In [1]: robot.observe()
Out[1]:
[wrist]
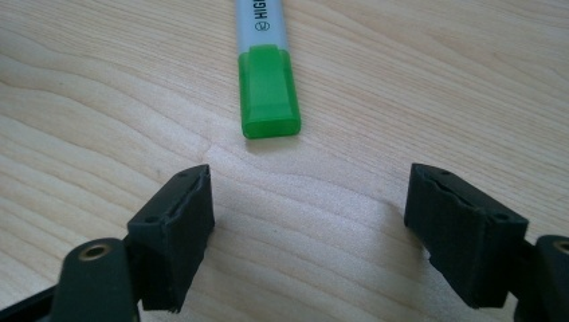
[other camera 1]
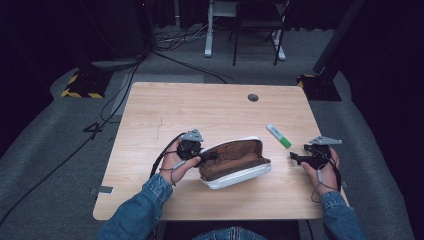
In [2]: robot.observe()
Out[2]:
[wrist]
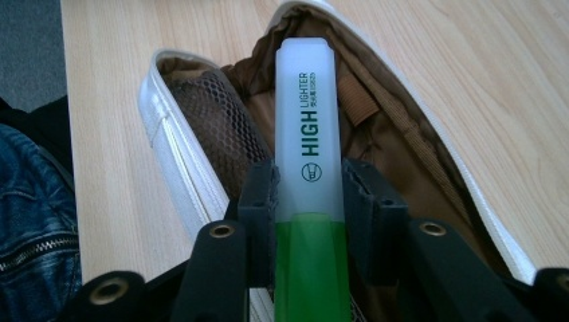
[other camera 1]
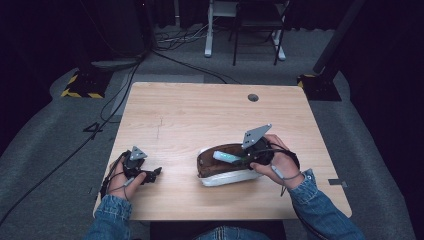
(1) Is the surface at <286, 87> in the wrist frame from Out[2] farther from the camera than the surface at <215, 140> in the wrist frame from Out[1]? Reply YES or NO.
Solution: NO
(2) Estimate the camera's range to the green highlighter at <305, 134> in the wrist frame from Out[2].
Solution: about 0.091m
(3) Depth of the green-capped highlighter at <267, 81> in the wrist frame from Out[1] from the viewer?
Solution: about 0.123m
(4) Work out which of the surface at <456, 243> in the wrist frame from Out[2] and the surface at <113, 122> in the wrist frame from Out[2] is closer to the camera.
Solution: the surface at <456, 243> in the wrist frame from Out[2]
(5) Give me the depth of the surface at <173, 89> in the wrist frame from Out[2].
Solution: about 0.165m
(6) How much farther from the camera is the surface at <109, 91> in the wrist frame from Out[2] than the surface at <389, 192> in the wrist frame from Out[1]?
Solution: 0.125m
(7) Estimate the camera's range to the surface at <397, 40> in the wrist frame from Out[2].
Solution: about 0.271m
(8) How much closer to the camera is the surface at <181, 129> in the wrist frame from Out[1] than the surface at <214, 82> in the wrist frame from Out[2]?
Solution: 0.040m
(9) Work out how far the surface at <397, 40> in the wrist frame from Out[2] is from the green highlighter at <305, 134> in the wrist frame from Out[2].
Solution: about 0.231m
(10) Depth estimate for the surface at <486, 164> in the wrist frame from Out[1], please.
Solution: about 0.122m
